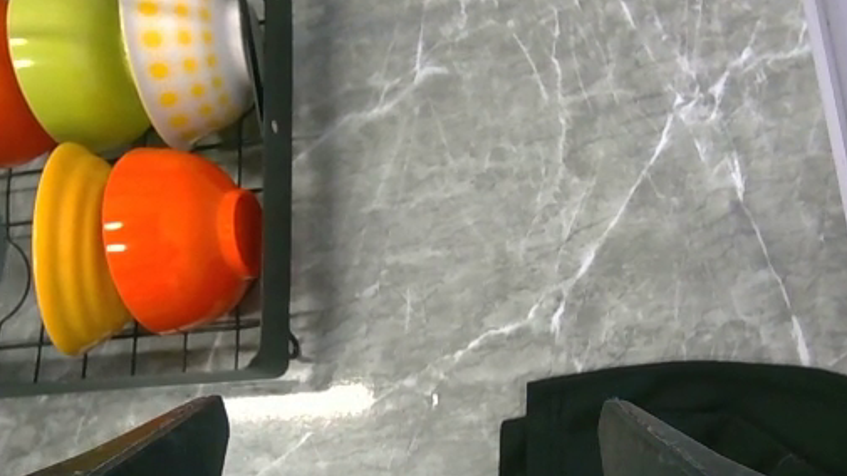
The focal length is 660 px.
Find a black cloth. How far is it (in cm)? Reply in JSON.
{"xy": [819, 431], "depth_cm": 35.8}
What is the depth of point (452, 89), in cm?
45.4
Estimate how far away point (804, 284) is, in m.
0.40
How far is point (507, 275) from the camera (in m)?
0.42
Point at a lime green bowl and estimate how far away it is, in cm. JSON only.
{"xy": [62, 24], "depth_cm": 38.0}
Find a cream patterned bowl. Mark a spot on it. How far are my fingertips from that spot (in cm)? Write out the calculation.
Where the fingertips would meet: at (408, 413), depth ≈ 14.9 cm
Cream patterned bowl: at (178, 12), depth ≈ 36.5 cm
Forward = object depth − fingertip depth = 36.5 − 14.9 = 21.6 cm
Right of the fingertips ≈ -13.6 cm
Down from the fingertips ≈ -19.7 cm
Distance = √(forward² + right² + down²) = √(21.6² + (-13.6)² + (-19.7)²) = 32.2 cm
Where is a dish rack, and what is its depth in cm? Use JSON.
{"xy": [4, 356], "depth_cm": 46.7}
